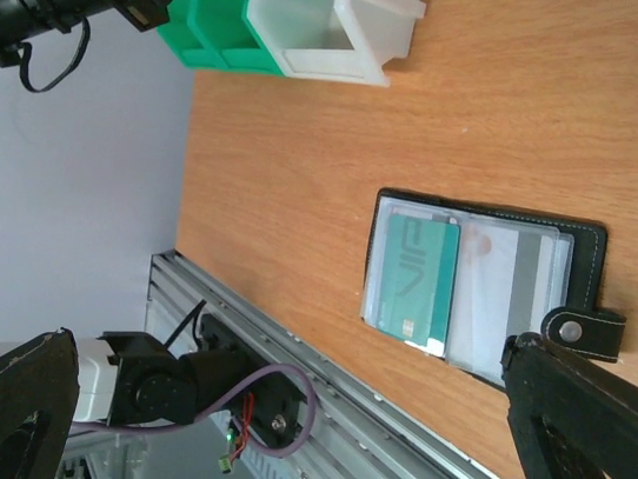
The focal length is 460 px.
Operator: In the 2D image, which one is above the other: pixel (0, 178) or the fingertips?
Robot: pixel (0, 178)
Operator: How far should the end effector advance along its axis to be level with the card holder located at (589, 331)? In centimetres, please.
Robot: approx. 9.1 cm
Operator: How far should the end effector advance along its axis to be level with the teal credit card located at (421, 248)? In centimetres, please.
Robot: approx. 18.9 cm
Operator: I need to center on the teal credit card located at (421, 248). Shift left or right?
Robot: right
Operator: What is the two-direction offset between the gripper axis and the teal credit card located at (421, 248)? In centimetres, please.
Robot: 8.7 cm to the right and 9.4 cm down
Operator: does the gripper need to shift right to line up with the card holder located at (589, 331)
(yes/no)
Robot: yes
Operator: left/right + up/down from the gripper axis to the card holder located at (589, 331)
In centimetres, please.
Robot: 13.7 cm to the right and 7.6 cm down
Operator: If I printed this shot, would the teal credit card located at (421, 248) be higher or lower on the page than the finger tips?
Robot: higher
